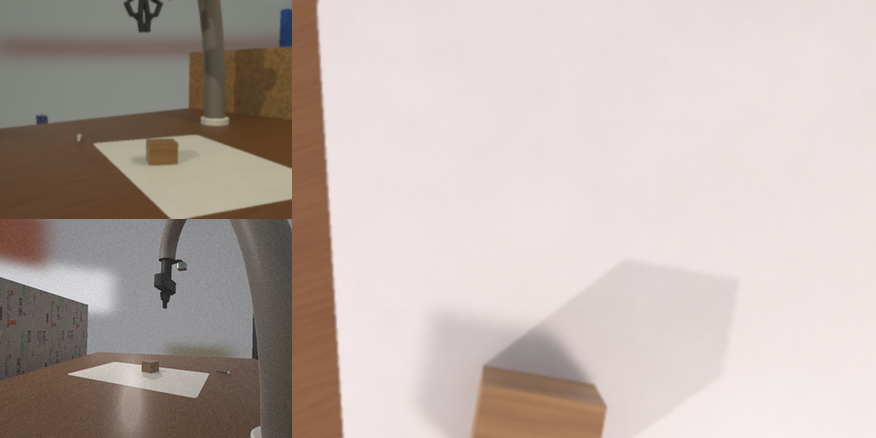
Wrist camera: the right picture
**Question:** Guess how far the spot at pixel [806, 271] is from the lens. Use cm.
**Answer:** 40.3

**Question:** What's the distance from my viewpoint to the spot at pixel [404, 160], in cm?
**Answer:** 37.7

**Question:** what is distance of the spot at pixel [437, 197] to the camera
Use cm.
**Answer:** 38.0

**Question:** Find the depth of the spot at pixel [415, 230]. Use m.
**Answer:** 0.379

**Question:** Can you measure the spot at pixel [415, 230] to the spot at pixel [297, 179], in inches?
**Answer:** 2.3

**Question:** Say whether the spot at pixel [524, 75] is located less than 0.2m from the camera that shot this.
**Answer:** No

